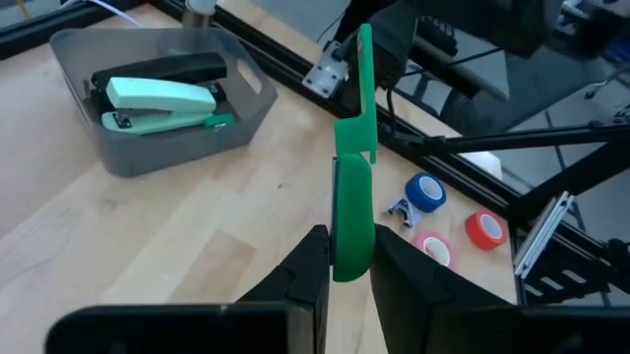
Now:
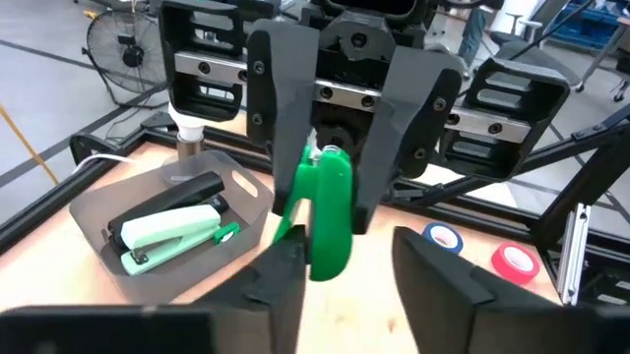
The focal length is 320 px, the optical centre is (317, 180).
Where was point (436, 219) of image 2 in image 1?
[427, 171]
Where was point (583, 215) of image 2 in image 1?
[563, 203]
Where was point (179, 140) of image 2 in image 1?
[187, 8]
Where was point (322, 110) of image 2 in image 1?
moved
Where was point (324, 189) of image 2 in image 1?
moved
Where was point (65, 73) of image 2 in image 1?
out of view
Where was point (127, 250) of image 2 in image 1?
[110, 109]
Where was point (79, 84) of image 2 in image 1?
out of view
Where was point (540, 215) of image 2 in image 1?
[522, 195]
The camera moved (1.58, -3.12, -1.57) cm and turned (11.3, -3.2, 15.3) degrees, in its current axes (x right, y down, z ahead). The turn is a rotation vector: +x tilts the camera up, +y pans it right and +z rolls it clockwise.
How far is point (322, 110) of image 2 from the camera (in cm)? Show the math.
Match in image 1: it moved, so can't triangulate
Estimated depth: about 16.2 cm
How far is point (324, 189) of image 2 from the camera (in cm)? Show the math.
Match in image 1: it moved, so can't triangulate
Estimated depth: about 9.2 cm
